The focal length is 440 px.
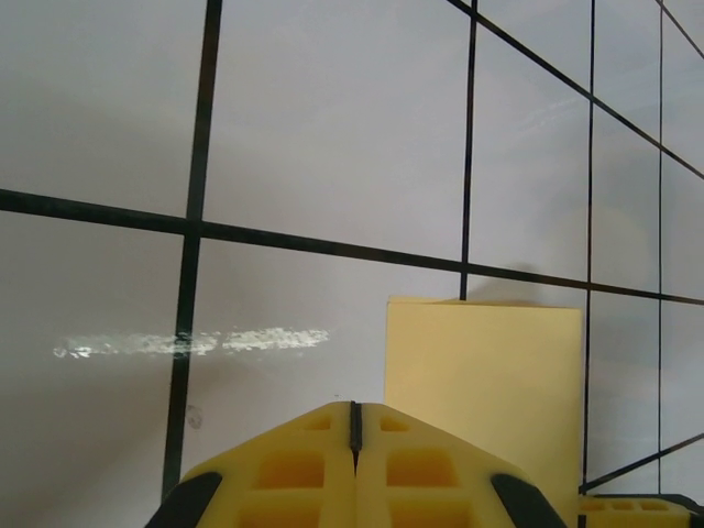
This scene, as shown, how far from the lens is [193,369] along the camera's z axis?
0.334 feet

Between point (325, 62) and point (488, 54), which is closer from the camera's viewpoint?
point (325, 62)

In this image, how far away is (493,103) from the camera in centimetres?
17.6

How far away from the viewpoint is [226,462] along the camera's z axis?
0.07m

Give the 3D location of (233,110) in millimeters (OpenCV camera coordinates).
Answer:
(-29, -39, 109)

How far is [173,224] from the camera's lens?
0.10m

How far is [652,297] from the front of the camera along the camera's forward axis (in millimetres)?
273

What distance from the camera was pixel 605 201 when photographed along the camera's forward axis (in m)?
0.23

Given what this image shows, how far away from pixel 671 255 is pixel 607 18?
16.1 cm

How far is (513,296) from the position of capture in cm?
18.1

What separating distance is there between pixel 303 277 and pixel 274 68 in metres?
0.06

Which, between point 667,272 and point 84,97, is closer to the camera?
point 84,97

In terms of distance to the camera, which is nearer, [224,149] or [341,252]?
[224,149]

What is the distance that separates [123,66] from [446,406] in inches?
5.33

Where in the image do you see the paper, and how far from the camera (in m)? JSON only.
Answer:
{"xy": [484, 380], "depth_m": 0.159}

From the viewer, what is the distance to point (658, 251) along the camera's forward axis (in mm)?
282

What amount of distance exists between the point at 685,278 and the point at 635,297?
0.09m

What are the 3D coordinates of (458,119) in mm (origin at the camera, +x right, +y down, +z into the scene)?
(40, -55, 162)
